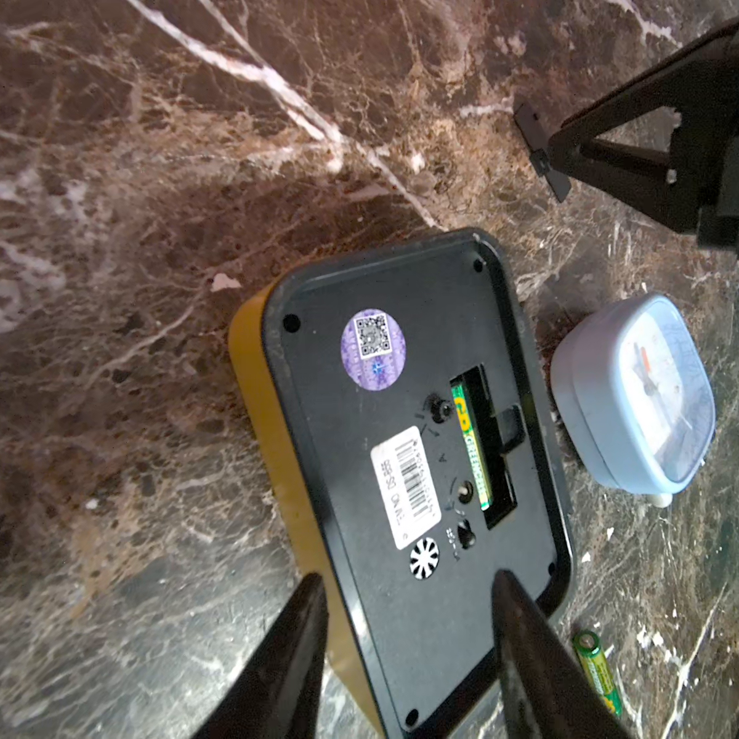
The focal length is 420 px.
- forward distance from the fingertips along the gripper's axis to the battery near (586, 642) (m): 0.08
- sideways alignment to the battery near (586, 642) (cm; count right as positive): 10
